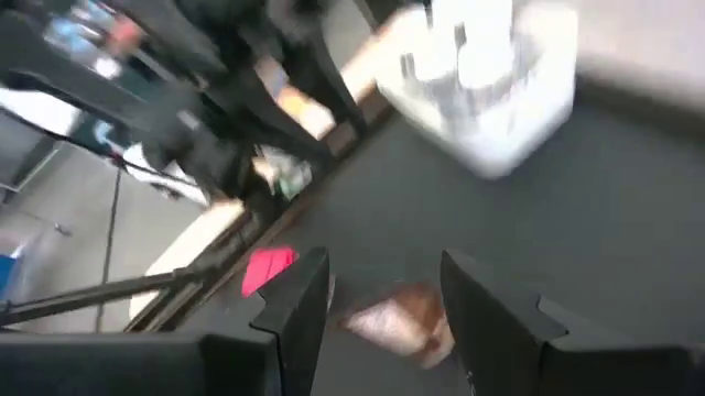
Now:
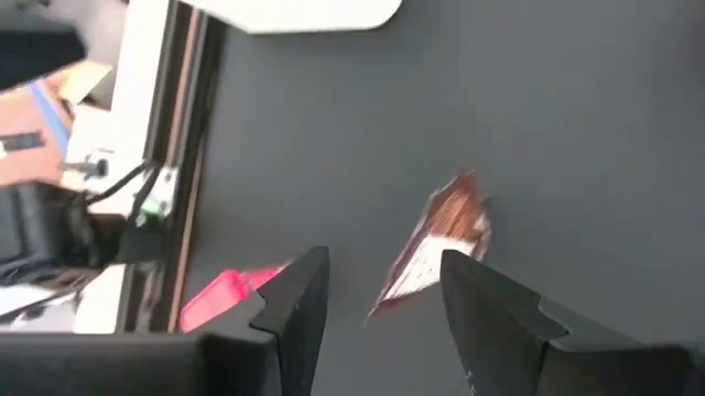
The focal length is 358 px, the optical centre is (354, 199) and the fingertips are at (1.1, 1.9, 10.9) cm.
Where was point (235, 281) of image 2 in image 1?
[291, 258]
